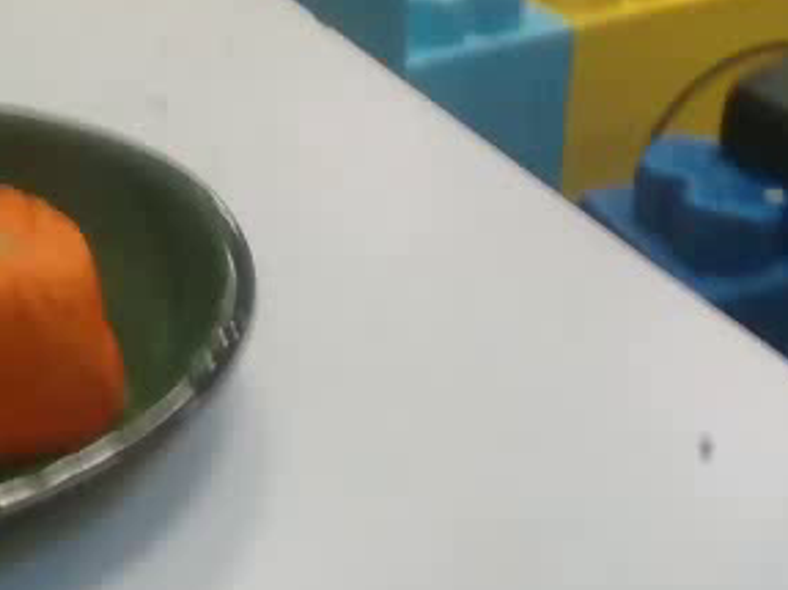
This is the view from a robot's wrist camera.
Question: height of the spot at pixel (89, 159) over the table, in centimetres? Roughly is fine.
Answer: 3 cm

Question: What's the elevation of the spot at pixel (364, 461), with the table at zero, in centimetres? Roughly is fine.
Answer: 0 cm

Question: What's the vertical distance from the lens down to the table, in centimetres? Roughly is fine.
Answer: 25 cm

